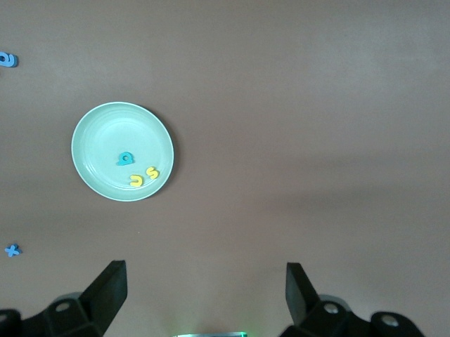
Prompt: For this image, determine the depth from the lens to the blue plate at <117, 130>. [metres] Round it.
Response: Around 0.54 metres.

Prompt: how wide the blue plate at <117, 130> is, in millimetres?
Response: Around 197 millimetres.

